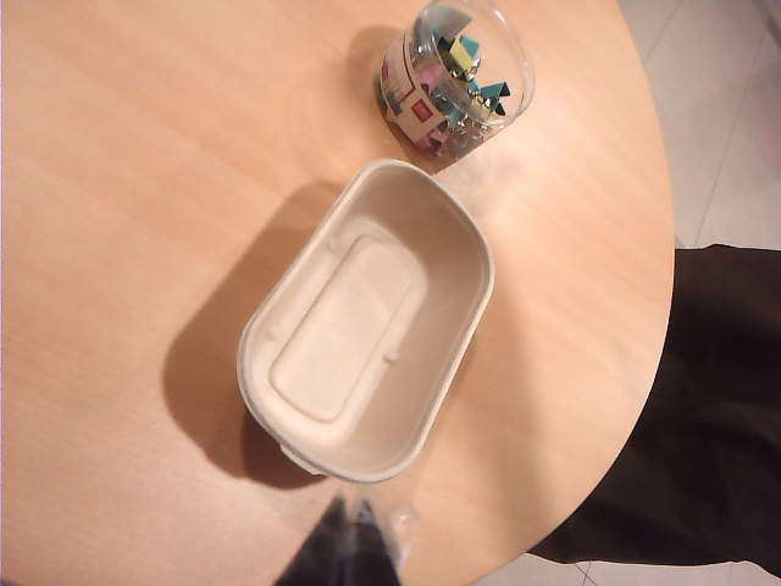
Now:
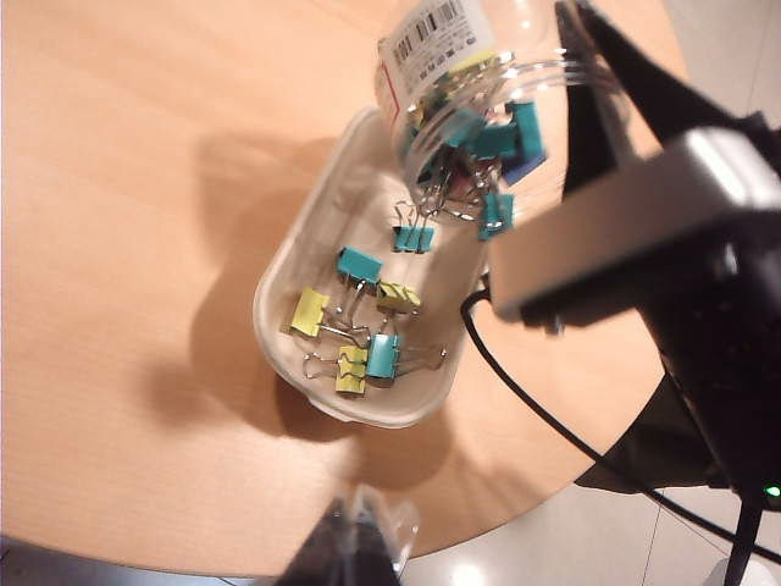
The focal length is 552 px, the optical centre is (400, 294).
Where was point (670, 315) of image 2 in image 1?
moved
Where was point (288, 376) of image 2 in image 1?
[264, 421]
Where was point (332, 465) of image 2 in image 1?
[289, 515]
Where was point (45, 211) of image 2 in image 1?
[37, 218]
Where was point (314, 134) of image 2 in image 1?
[318, 177]
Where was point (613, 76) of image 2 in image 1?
moved
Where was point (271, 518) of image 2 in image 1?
[220, 564]
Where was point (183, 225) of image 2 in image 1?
[176, 250]
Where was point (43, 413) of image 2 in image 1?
[1, 428]
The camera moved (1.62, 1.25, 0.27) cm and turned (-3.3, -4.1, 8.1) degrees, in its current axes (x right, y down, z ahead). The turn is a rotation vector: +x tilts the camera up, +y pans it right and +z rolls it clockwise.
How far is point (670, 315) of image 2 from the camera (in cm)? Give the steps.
Match in image 1: it moved, so can't triangulate
Depth by eye ≈ 19.8 cm
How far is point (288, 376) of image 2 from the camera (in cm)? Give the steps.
Match in image 1: (264, 421)
Lens distortion: small
With the camera's turn undone = (264, 421) rotated by (3.3, 4.1, -8.1) degrees = (323, 401)
Parallax in x = 323 − 288 = 35 px
Pixels from centre = 323 − 400 = -77 px
Depth = (focal length × move right − pixels from centre × move ahead) ÷ parallax = (552 × 1.62 − (-77) × 0.27) ÷ 35 = (894.24 − (-20.79)) ÷ 35 = 915.03 ÷ 35 = 26.1 cm
